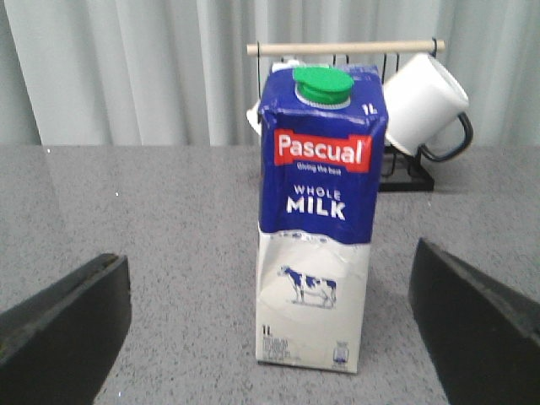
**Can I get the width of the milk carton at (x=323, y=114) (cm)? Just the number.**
7

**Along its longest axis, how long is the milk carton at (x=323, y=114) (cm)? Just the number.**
21

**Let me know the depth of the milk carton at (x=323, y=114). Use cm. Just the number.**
23

